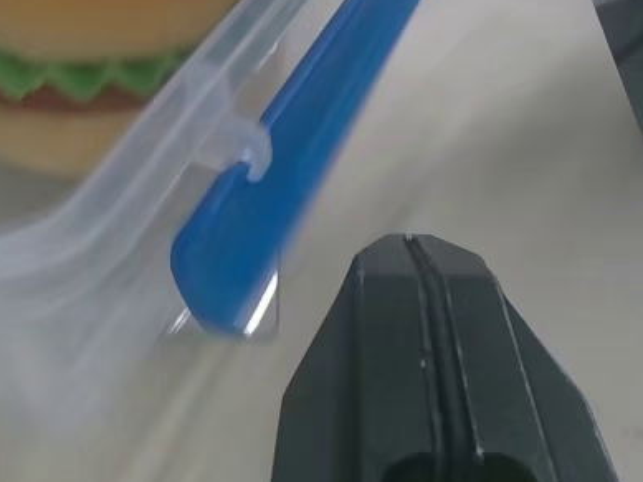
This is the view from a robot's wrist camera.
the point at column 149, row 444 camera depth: 15.1 cm.
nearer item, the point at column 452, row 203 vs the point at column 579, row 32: The point at column 452, row 203.
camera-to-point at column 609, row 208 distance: 21.0 cm.
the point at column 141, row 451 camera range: 15.1 cm.
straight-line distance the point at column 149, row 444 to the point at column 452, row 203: 11.1 cm.
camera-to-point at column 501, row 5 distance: 27.2 cm.
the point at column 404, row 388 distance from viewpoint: 6.2 cm.
